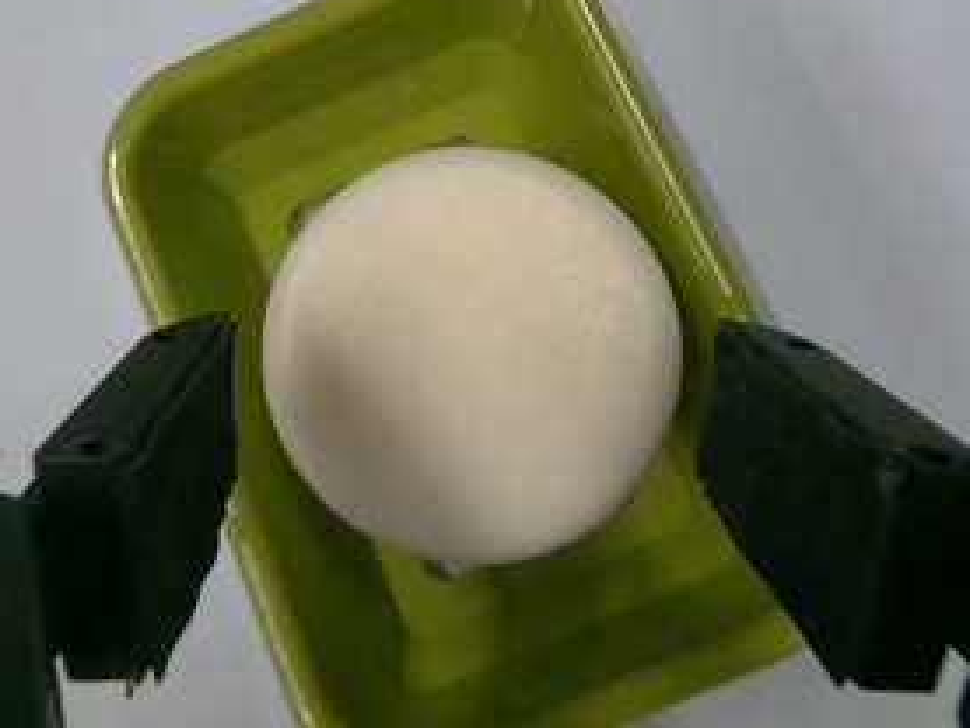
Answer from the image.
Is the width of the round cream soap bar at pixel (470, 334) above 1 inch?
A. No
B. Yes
B
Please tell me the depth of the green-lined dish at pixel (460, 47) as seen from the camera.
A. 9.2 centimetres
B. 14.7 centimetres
B
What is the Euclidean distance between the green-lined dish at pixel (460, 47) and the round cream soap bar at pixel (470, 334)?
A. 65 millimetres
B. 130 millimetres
A
